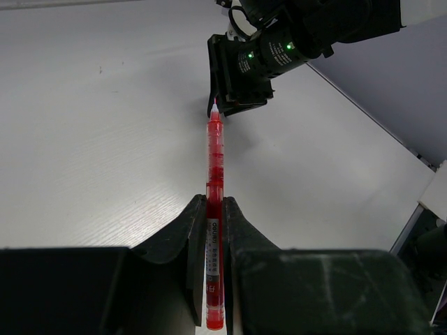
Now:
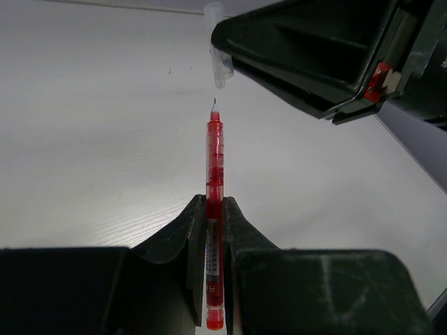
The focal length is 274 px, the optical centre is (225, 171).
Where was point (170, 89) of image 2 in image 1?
[105, 90]
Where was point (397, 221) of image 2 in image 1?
[353, 177]
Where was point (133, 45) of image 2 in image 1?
[55, 48]
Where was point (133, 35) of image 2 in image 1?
[52, 37]
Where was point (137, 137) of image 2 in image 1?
[77, 148]
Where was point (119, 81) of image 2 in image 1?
[46, 91]
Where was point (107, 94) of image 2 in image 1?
[34, 109]
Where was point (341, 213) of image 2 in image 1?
[299, 181]
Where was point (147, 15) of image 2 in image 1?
[65, 10]
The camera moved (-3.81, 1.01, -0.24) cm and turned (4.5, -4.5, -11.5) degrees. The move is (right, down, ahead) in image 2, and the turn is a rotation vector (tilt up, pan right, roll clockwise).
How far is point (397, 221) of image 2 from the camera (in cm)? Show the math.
Same point in image 1: (353, 177)
Lens distortion: small
Without the rotation = (353, 177) rotated by (-4.5, 4.5, 11.5) degrees = (375, 228)
Parallax in x = 375 - 397 = -22 px
Pixels from centre = 375 - 225 = 150 px
Depth = (focal length * move right - pixels from centre * move ahead) / parallax = (274 * (-3.81) - 150 * (-0.24)) / (-22) = (-1043.94 - (-36)) / (-22) = -1007.94 / (-22) = 45.8 cm
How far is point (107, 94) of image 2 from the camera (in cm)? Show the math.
Same point in image 1: (34, 109)
Lens distortion: small
Without the rotation = (34, 109) rotated by (-4.5, 4.5, 11.5) degrees = (80, 101)
Parallax in x = 80 - 107 = -27 px
Pixels from centre = 80 - 225 = -145 px
Depth = (focal length * move right - pixels from centre * move ahead) / parallax = (274 * (-3.81) - (-145) * (-0.24)) / (-27) = (-1043.94 - 34.8) / (-27) = -1078.74 / (-27) = 40.0 cm
